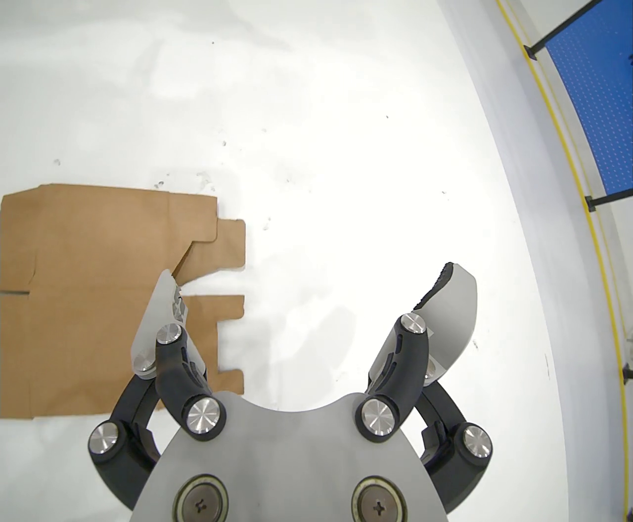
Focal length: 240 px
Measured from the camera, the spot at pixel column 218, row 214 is 20 centimeters away.
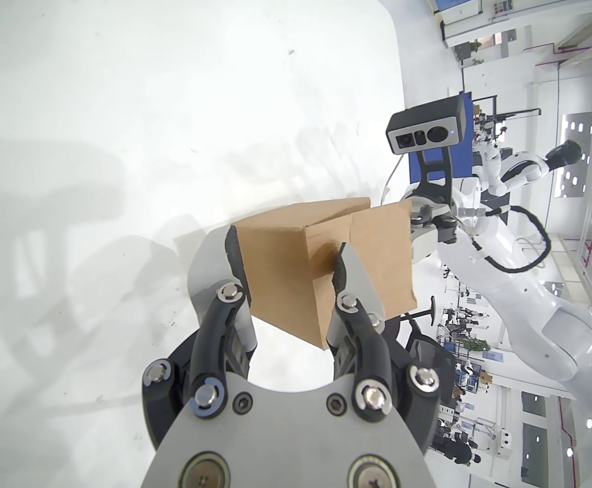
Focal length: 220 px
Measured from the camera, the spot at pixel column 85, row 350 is 11 centimeters away.
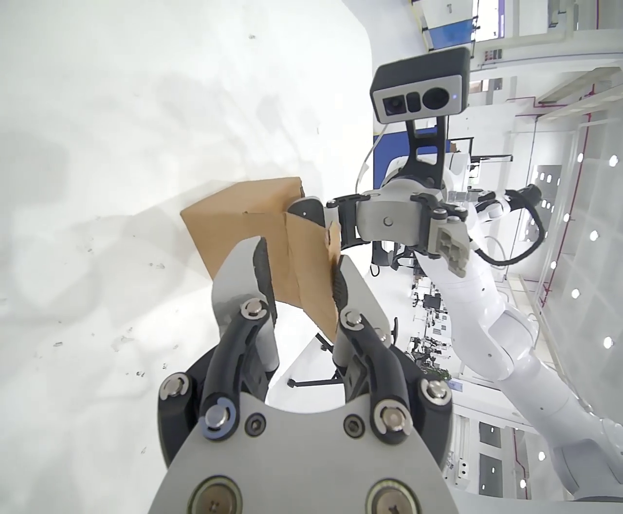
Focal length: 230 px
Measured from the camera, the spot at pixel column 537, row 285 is 510 centimeters away.
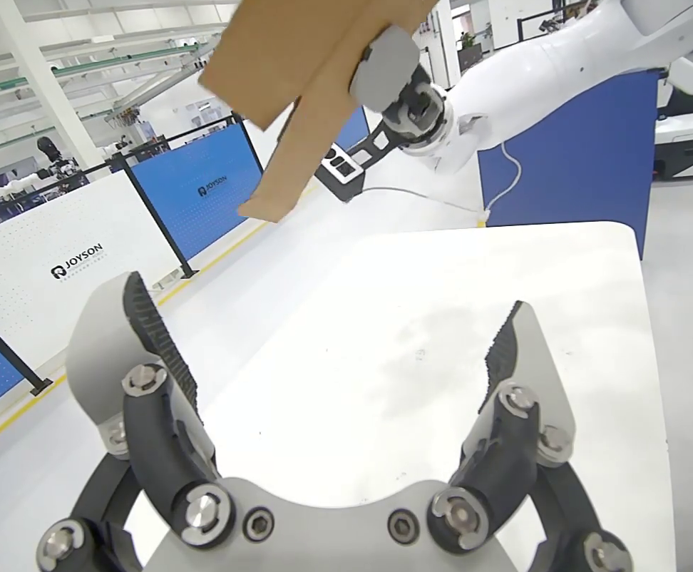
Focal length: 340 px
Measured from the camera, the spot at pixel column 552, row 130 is 129 centimeters away.
